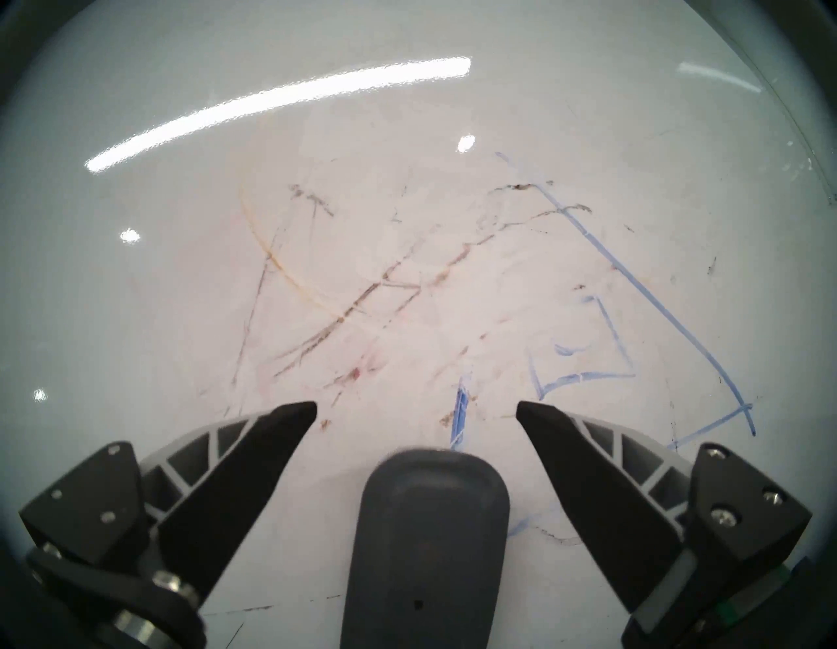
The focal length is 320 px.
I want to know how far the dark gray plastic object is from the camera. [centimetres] 11 centimetres
